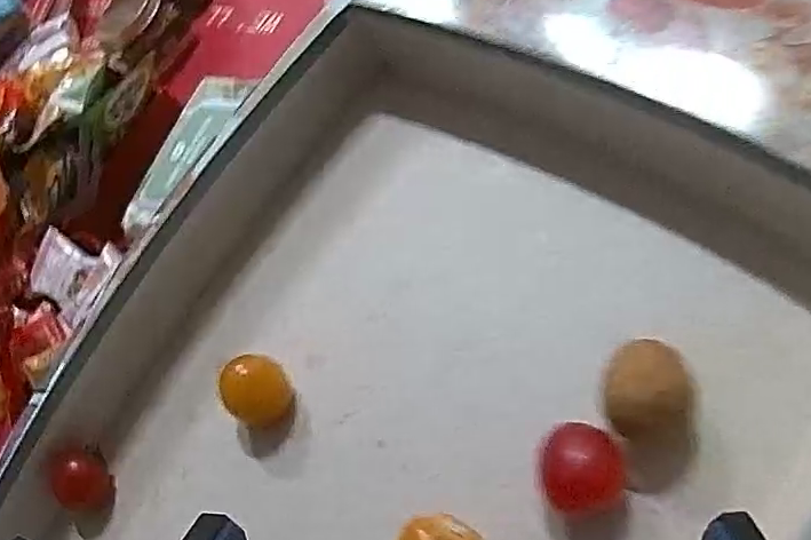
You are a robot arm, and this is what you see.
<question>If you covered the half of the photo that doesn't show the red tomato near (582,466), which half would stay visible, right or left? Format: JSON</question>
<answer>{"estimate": "right"}</answer>
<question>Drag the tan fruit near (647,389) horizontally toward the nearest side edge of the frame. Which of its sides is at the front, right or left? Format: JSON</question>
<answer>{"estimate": "right"}</answer>
